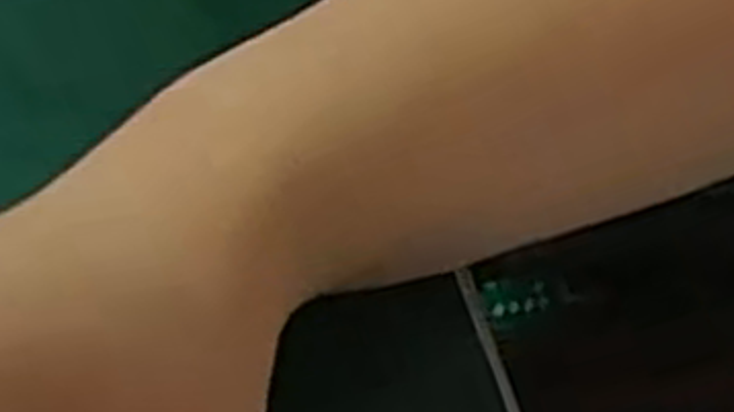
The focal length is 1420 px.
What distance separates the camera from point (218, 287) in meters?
0.217

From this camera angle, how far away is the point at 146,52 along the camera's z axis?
34.8cm

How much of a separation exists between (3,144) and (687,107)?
6.10 inches

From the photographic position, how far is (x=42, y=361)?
0.194 meters

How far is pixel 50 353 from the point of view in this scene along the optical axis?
19.5cm

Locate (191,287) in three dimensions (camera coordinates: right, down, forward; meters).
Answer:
(-0.026, 0.012, 0.213)

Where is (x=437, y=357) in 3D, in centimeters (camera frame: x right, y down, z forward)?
(1.5, 3.2, 29.9)

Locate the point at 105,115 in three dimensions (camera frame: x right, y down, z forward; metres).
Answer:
(-0.062, -0.021, 0.340)

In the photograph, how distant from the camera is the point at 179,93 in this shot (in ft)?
0.839

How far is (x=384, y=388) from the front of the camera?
29.9cm

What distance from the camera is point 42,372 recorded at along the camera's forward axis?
0.193 metres

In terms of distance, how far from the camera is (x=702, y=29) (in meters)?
0.314

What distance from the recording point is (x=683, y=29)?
0.309 metres

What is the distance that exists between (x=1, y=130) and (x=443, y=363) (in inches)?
4.58
